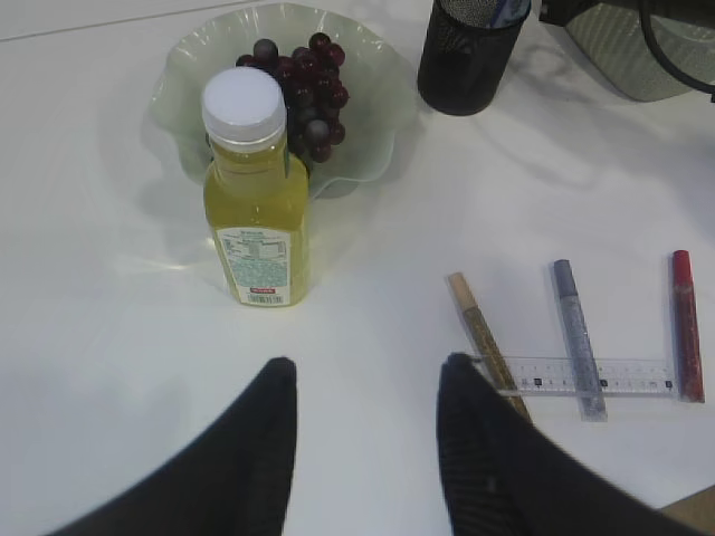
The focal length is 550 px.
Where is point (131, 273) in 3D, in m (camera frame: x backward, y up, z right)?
(-0.437, -0.018, -0.179)

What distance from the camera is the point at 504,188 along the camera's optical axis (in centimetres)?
50.3

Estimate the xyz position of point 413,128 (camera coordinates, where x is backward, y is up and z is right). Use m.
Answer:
(-0.530, 0.117, 0.054)

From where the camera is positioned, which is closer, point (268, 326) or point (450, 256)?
point (268, 326)

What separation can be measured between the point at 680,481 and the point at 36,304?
49.0cm

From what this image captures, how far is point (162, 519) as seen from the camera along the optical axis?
0.207 ft

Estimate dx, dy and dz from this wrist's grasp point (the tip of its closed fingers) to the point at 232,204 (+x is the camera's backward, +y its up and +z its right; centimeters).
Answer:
(-19.1, 5.7, -7.3)

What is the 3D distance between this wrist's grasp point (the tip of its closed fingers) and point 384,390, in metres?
0.296

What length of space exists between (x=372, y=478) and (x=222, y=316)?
16.3cm

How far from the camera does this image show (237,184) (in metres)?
0.301

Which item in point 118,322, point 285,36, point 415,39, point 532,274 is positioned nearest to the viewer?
point 118,322

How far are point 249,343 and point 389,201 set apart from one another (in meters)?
0.174

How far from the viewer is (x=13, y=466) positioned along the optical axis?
366mm

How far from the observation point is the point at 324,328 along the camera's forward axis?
42.7cm

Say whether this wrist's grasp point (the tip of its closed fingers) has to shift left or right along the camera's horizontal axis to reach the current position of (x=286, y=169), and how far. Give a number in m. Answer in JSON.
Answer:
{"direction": "left", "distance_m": 0.043}

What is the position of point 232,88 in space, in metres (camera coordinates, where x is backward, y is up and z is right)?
(-0.267, 0.078, -0.061)

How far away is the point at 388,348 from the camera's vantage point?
422 mm

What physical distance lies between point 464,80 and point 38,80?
399mm

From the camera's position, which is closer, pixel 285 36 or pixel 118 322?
pixel 118 322

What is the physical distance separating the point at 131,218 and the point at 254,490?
1.388ft

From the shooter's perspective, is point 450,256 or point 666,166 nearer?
point 450,256

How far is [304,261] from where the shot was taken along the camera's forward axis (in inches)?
15.23

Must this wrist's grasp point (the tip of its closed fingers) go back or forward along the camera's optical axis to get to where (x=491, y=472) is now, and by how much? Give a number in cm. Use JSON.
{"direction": "back", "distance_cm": 3.9}

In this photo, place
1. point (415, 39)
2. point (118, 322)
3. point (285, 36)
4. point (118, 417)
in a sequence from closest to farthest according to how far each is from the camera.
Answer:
point (118, 417) < point (118, 322) < point (285, 36) < point (415, 39)

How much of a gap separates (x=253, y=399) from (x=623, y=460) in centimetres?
38.6

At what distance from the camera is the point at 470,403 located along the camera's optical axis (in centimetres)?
9.5

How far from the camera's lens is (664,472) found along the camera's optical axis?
39.5 cm
